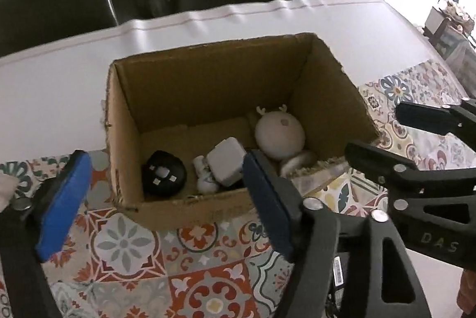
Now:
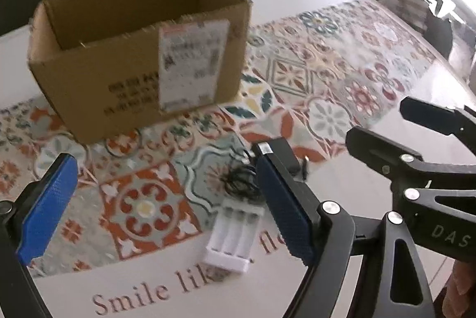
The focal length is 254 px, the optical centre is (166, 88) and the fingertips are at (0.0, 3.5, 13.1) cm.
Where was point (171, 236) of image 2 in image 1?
out of view
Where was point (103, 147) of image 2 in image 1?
[176, 237]
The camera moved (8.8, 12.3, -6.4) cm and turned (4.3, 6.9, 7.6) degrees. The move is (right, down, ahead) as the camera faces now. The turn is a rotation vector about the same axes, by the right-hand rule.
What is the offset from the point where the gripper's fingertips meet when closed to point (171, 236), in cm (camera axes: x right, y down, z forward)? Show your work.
Match in image 1: out of view, so can't triangulate
Depth by eye ≈ 23.7 cm
Right of the camera ≈ 0.5 cm
Down from the camera ≈ 15.8 cm
Offset = (right, down, depth) - fingertips = (0.5, 15.8, 23.7) - (0.0, 3.5, 13.1) = (0.5, 12.3, 10.6) cm
Would closing now pinch that exact spot? no
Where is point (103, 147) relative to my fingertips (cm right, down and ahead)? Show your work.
Match in image 1: (176, 237)
Lens distortion: too large to triangulate
Depth by eye ≈ 32.3 cm
Right of the camera ≈ -8.3 cm
Down from the camera ≈ 7.8 cm
Offset = (right, down, depth) - fingertips = (-8.3, 7.8, 32.3) - (0.0, 3.5, 13.1) = (-8.3, 4.3, 19.2) cm
Would closing now pinch that exact spot? no
